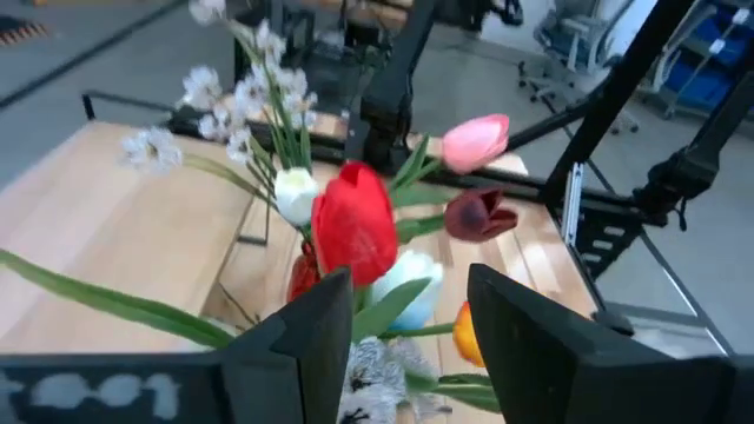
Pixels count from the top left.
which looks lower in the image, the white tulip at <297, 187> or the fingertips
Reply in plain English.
In the image, the fingertips appear lower than the white tulip at <297, 187>.
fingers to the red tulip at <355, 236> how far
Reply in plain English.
I'd put it at 3.6cm.
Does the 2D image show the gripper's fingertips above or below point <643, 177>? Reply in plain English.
In the 2D image, the gripper's fingertips are below point <643, 177>.
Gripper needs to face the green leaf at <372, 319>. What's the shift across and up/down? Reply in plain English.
Adjust 1.3cm to the left and 4.4cm down.
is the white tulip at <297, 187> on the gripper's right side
no
